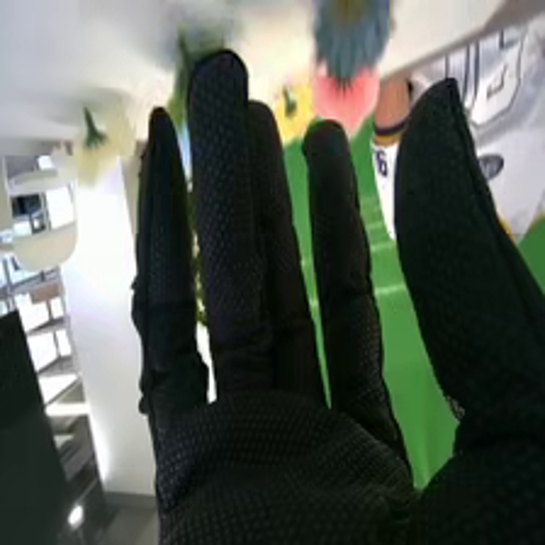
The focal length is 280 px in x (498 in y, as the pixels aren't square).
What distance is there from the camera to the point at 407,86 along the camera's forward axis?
27.82 inches

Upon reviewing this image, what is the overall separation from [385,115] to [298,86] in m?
0.590

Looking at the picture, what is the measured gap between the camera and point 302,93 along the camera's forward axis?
0.246 metres

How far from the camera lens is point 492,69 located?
632mm

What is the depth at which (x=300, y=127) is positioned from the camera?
0.824 feet

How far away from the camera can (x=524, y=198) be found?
72.5 cm

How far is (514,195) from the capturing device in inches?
28.51

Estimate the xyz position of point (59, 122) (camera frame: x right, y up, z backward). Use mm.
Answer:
(-127, 49, -161)

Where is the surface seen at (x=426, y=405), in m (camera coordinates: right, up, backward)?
(0.682, -0.340, -1.227)

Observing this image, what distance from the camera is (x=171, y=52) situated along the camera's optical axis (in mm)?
132

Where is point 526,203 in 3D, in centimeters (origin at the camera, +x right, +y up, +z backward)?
(67.3, 10.1, -72.9)

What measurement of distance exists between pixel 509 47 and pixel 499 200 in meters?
0.224

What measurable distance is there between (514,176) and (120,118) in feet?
2.959

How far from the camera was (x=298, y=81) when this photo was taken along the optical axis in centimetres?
23.4

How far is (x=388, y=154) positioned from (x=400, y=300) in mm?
552

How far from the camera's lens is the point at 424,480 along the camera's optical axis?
1300 millimetres
